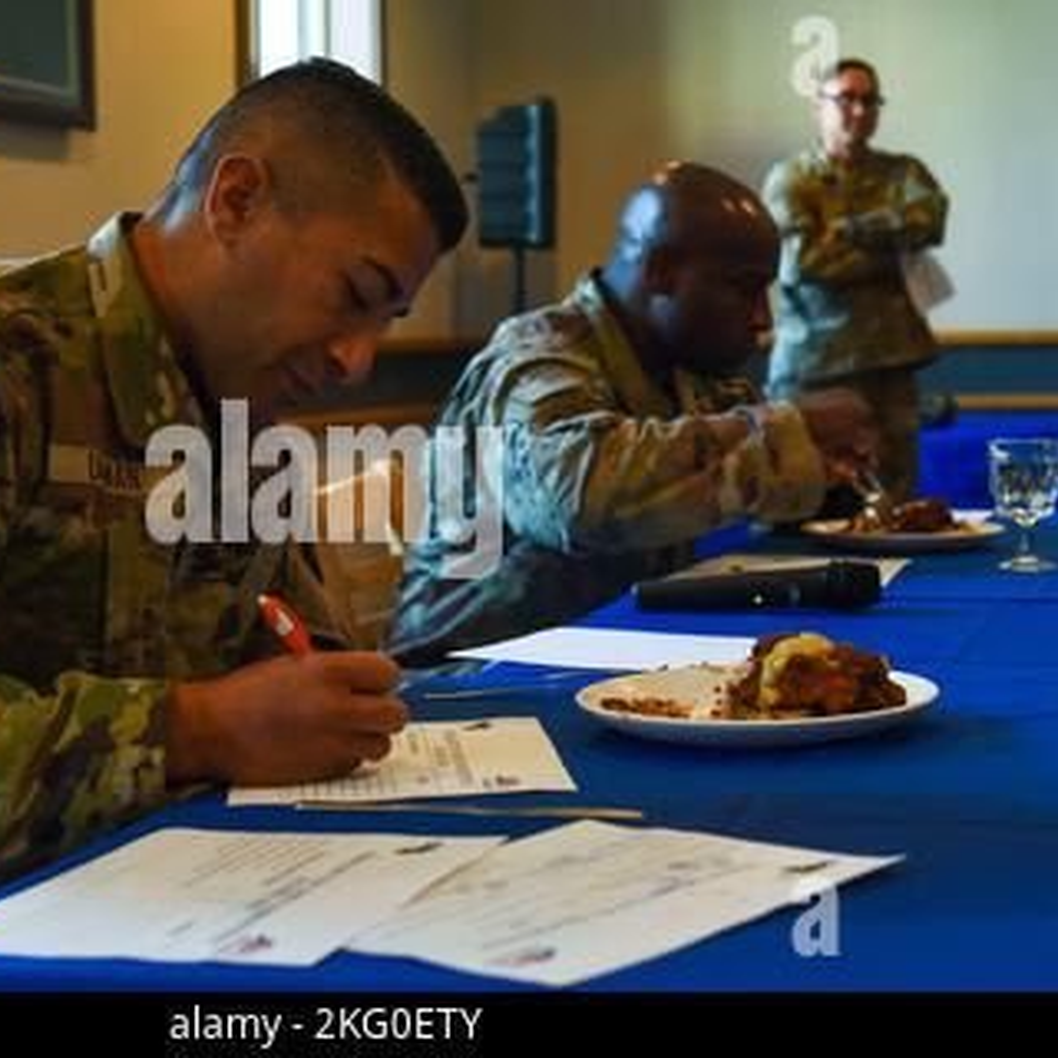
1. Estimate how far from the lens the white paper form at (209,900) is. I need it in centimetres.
About 147.8 centimetres.
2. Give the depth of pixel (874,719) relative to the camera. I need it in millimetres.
About 1804 millimetres.
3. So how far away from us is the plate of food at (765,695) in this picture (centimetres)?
About 185.1 centimetres.
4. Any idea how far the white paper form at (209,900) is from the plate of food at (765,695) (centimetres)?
About 51.7 centimetres.
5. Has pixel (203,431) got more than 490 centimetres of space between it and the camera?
No.
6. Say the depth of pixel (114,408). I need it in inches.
About 75.6 inches.
